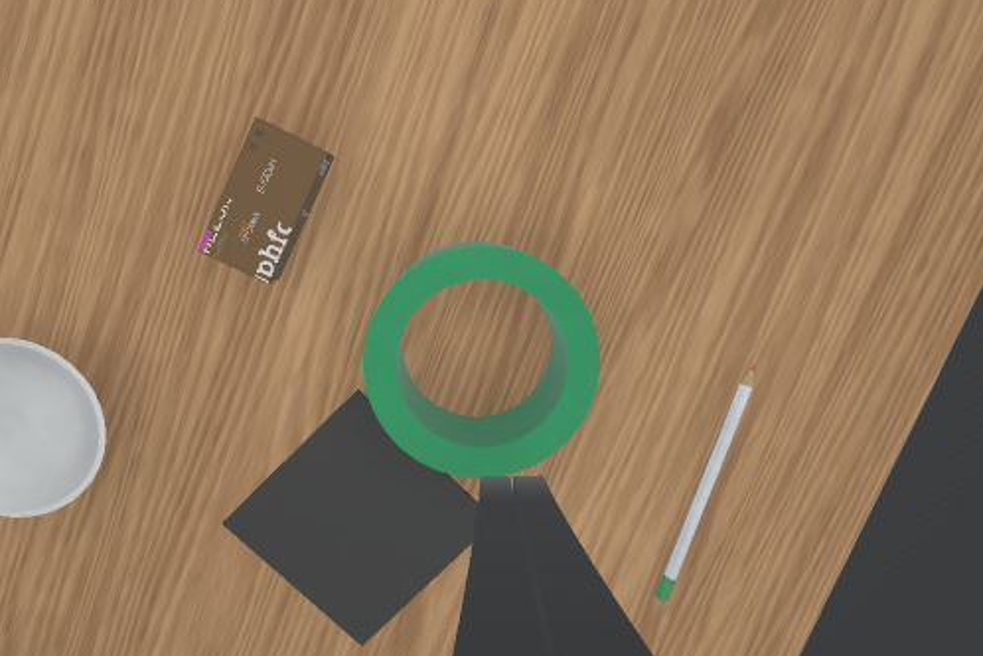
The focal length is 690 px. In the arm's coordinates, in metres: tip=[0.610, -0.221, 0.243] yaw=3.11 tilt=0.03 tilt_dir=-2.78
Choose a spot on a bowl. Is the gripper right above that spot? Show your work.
Bowl: pixel (8, 427)
Spot straight below the gripper: (474, 340)
Offset right in the picture ≈ -0.233 m
Offset up in the picture ≈ -0.038 m
Picture right, in the arm's axes = (cos(yaw), sin(yaw)) = (cos(3.11), sin(3.11)) = (-1.000, 0.032)
Picture up, in the arm's axes = (-sin(yaw), cos(yaw)) = (-0.032, -1.000)
Move = offset right * picture right + offset up * picture up = -0.233 * (-1.000, 0.032) + (-0.038) * (-0.032, -1.000) = (0.234, 0.031) m
Goal = tip + move = (0.610, -0.221) + (0.234, 0.031) = (0.844, -0.190) m
Length of the move = sqrt(0.234^2 + 0.031^2) = 0.236 m
Lined up (within 0.02 m)? 0.236 >= 0.02, so no
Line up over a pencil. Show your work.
Pencil: pixel (705, 487)
Spot straight below the gripper: (474, 340)
Offset right in the picture ≈ 0.121 m
Offset up in the picture ≈ -0.080 m
Picture right, in the arm's axes = (cos(yaw), sin(yaw)) = (cos(3.11), sin(3.11)) = (-1.000, 0.032)
Picture up, in the arm's axes = (-sin(yaw), cos(yaw)) = (-0.032, -1.000)
Move = offset right * picture right + offset up * picture up = 0.121 * (-1.000, 0.032) + (-0.080) * (-0.032, -1.000) = (-0.118, 0.084) m
Goal = tip + move = (0.610, -0.221) + (-0.118, 0.084) = (0.492, -0.137) m
Length of the move = sqrt((-0.118)^2 + 0.084^2) = 0.145 m
Lined up before the move (within 0.02 m)? 0.145 >= 0.02, so no
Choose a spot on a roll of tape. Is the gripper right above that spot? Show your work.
Roll of tape: pixel (504, 429)
Spot straight below the gripper: (474, 340)
Offset right in the picture ≈ 0.013 m
Offset up in the picture ≈ -0.039 m
Picture right, in the arm's axes = (cos(yaw), sin(yaw)) = (cos(3.11), sin(3.11)) = (-1.000, 0.032)
Picture up, in the arm's axes = (-sin(yaw), cos(yaw)) = (-0.032, -1.000)
Move = offset right * picture right + offset up * picture up = 0.013 * (-1.000, 0.032) + (-0.039) * (-0.032, -1.000) = (-0.012, 0.039) m
Goal = tip + move = (0.610, -0.221) + (-0.012, 0.039) = (0.598, -0.182) m
Length of the move = sqrt((-0.012)^2 + 0.039^2) = 0.041 m
Lined up (within 0.02 m)? 0.041 >= 0.02, so no
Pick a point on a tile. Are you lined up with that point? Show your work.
Tile: pixel (356, 520)
Spot straight below the gripper: (474, 340)
Offset right in the picture ≈ -0.063 m
Offset up in the picture ≈ -0.094 m
Picture right, in the arm's axes = (cos(yaw), sin(yaw)) = (cos(3.11), sin(3.11)) = (-1.000, 0.032)
Picture up, in the arm's axes = (-sin(yaw), cos(yaw)) = (-0.032, -1.000)
Move = offset right * picture right + offset up * picture up = -0.063 * (-1.000, 0.032) + (-0.094) * (-0.032, -1.000) = (0.066, 0.092) m
Goal = tip + move = (0.610, -0.221) + (0.066, 0.092) = (0.676, -0.129) m
Length of the move = sqrt(0.066^2 + 0.092^2) = 0.113 m
Lined up (within 0.02 m)? 0.113 >= 0.02, so no
